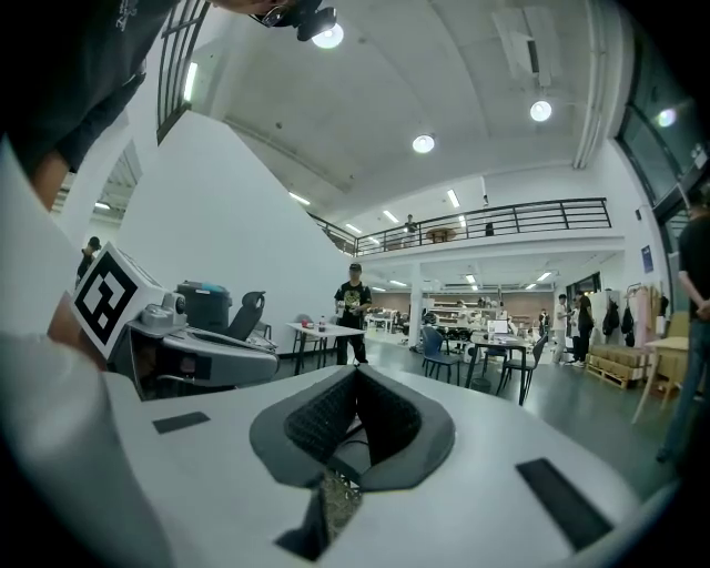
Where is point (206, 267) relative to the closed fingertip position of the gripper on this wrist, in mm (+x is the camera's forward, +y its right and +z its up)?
(1541, -1811, 243)

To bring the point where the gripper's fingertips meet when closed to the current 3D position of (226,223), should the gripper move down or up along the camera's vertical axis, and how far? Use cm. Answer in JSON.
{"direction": "up", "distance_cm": 84.7}

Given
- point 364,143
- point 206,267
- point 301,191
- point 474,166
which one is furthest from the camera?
point 301,191

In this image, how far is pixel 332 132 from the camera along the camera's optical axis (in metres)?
3.946

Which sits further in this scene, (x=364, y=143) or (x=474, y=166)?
(x=364, y=143)

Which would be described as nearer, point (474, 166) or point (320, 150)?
point (474, 166)

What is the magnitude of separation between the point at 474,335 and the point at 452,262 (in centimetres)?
262.0

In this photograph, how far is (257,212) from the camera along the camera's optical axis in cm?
219.1

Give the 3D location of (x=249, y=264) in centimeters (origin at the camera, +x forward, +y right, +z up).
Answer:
(210.3, -149.0, 26.3)

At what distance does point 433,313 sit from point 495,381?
2435mm

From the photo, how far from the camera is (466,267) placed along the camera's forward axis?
4469mm

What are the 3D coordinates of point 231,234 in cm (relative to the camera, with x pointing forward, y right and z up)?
(189.1, -166.1, 65.1)

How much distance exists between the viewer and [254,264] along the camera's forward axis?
2.167m

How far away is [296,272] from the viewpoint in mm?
2747

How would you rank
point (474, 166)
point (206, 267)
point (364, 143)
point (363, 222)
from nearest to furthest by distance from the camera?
point (206, 267), point (474, 166), point (364, 143), point (363, 222)

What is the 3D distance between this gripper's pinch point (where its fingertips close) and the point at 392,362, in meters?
3.288

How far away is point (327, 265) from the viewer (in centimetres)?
334.5

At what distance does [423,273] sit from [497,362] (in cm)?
336.6

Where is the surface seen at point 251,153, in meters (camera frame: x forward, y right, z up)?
(2.021, -1.671, 2.075)

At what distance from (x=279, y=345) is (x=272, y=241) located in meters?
1.621

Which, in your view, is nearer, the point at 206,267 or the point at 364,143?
the point at 206,267

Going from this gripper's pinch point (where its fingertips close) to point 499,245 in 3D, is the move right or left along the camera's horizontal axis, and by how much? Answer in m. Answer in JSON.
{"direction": "right", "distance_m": 3.186}

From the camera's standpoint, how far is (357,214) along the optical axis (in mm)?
6566

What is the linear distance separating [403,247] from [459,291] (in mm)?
2198

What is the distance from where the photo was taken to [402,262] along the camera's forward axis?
467.3 cm

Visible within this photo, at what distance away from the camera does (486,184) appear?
3.581 m

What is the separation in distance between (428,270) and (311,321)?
12.532 feet
